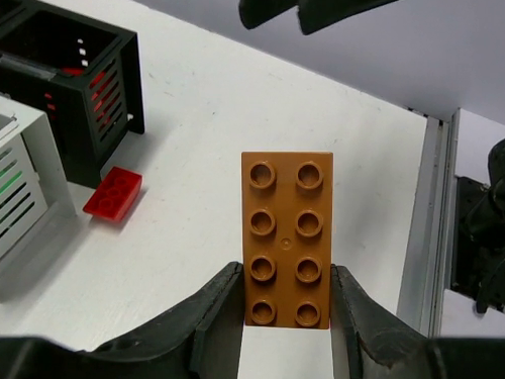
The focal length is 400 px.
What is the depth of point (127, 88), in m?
0.429
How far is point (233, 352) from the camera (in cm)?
12.0
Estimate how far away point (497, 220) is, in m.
0.465
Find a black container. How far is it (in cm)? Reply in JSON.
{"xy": [37, 69], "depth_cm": 32.5}
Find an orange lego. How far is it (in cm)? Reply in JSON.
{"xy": [286, 185], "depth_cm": 13.5}
